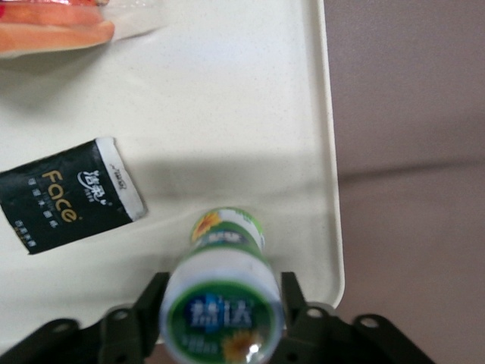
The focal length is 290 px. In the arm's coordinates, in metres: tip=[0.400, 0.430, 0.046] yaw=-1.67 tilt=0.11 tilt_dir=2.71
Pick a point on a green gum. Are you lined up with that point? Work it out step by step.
Green gum: pixel (225, 303)
Going straight down, the gripper lands at: (227, 282)
Error right in the picture: about 0.003 m
Error up in the picture: about 0.011 m, after correcting for the viewing angle (in raw pixels, the point is below the landing spot)
Picture right, in the arm's axes = (cos(yaw), sin(yaw)) = (cos(-1.67), sin(-1.67)) = (-0.099, -0.995)
Picture up, in the arm's axes = (-sin(yaw), cos(yaw)) = (0.995, -0.099)
Move = error right * picture right + error up * picture up = 0.003 * (-0.099, -0.995) + 0.011 * (0.995, -0.099) = (0.011, -0.004) m
Goal = tip + move = (0.400, 0.430) + (0.011, -0.004) = (0.411, 0.426) m
Distance to move = sqrt(0.011^2 + (-0.004)^2) = 0.012 m
Lined up (within 0.02 m)? 0.012 < 0.02, so yes
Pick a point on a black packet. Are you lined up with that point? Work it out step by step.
Black packet: pixel (68, 193)
Going straight down, the gripper lands at: (227, 282)
Error right in the picture: about -0.095 m
Error up in the picture: about 0.044 m
Picture right, in the arm's axes = (cos(yaw), sin(yaw)) = (cos(-1.67), sin(-1.67)) = (-0.099, -0.995)
Picture up, in the arm's axes = (-sin(yaw), cos(yaw)) = (0.995, -0.099)
Move = error right * picture right + error up * picture up = -0.095 * (-0.099, -0.995) + 0.044 * (0.995, -0.099) = (0.053, 0.090) m
Goal = tip + move = (0.400, 0.430) + (0.053, 0.090) = (0.453, 0.520) m
Distance to move = sqrt(0.053^2 + 0.090^2) = 0.104 m
Lined up (within 0.02 m)? 0.104 >= 0.02, so no
